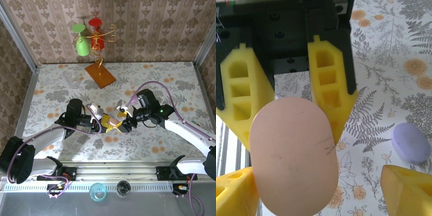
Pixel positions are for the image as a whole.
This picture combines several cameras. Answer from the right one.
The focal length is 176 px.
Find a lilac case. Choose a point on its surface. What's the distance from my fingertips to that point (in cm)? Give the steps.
Where the fingertips would meet: at (321, 174), depth ≈ 9.3 cm
Lilac case: at (411, 142), depth ≈ 24.5 cm
Ahead = object depth − fingertip depth = 24.5 − 9.3 = 15.2 cm
Right of the fingertips ≈ 12.8 cm
Down from the fingertips ≈ 1.3 cm
Straight-line distance = √(ahead² + right² + down²) = √(15.2² + 12.8² + 1.3²) = 19.9 cm
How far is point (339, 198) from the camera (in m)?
0.25
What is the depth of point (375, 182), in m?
0.25
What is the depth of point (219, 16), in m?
0.10
